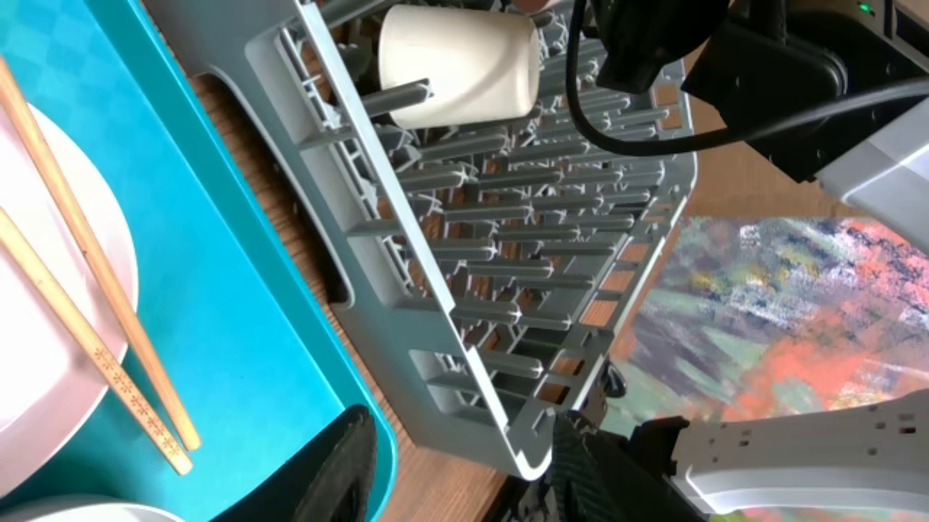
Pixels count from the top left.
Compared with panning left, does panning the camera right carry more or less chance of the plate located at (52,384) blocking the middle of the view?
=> less
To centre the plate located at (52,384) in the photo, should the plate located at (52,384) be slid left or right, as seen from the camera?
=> right
